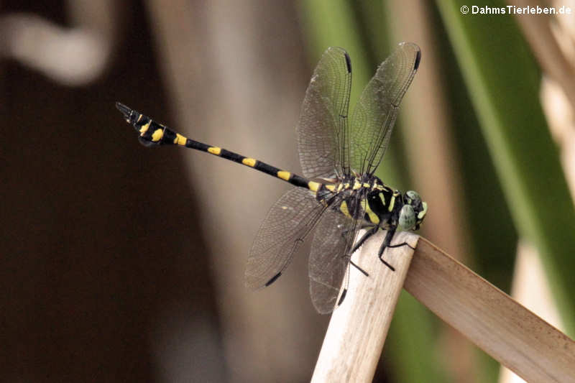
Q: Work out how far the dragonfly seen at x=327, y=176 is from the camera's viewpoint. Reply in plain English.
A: In camera coordinates, the dragonfly seen at x=327, y=176 has a depth of 17.5 centimeters.
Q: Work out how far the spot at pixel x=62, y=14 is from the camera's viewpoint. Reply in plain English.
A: In camera coordinates, the spot at pixel x=62, y=14 has a depth of 23.0 centimeters.
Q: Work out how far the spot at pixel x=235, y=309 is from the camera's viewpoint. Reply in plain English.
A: In camera coordinates, the spot at pixel x=235, y=309 has a depth of 23.1 centimeters.
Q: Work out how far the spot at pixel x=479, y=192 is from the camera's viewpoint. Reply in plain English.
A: In camera coordinates, the spot at pixel x=479, y=192 has a depth of 20.2 centimeters.
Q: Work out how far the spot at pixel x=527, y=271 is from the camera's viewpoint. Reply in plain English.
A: In camera coordinates, the spot at pixel x=527, y=271 has a depth of 17.9 centimeters.
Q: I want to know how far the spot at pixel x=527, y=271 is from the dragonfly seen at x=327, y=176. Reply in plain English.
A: The 3D distance between the spot at pixel x=527, y=271 and the dragonfly seen at x=327, y=176 comes to 5.0 centimeters.
